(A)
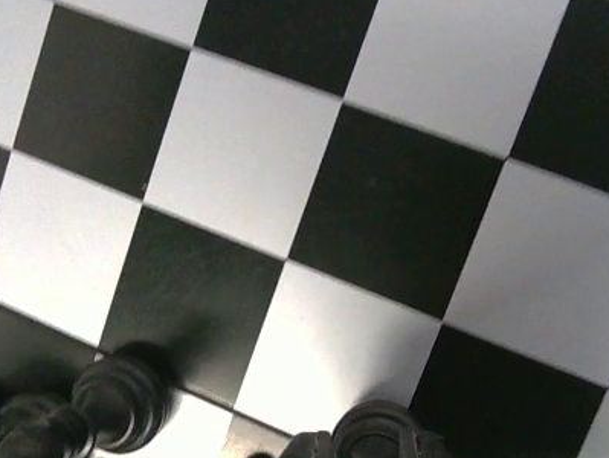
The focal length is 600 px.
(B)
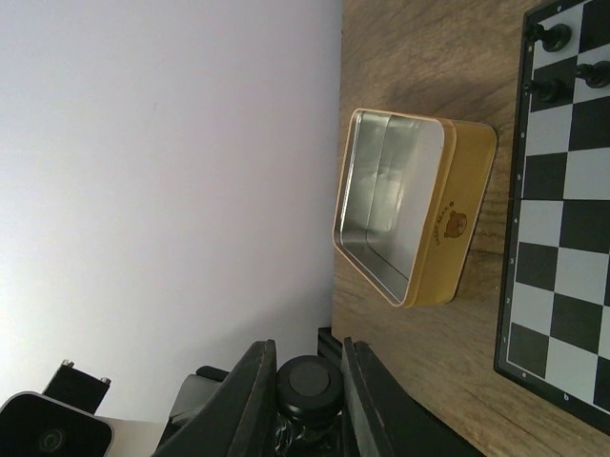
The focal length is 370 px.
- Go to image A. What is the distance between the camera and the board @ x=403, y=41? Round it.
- Approximately 4 inches.
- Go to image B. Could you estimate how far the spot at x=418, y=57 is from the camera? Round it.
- Approximately 17 inches.
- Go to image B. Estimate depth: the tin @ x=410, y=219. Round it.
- Approximately 18 inches.
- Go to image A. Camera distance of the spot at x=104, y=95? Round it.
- Approximately 5 inches.
